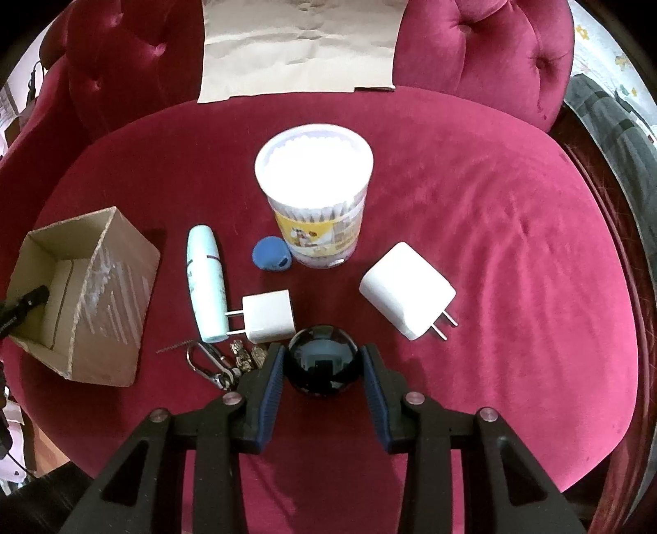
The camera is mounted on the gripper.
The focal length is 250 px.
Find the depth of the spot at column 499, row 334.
The camera is 16.0 cm from the spot at column 499, row 334.

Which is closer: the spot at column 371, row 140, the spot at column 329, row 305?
The spot at column 329, row 305 is closer.

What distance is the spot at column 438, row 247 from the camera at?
I'd estimate 18.6 cm.

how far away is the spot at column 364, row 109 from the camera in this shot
26.2 cm or so.

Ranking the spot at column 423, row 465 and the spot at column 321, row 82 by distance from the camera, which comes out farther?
the spot at column 321, row 82

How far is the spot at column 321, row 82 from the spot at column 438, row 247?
Somewhere around 30.2 cm.

